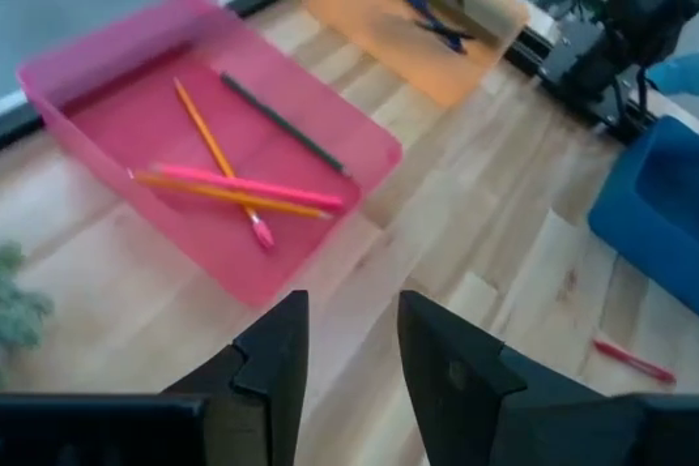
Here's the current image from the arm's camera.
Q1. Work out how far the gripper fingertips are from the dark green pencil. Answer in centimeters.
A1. It measures 32.9 centimetres.

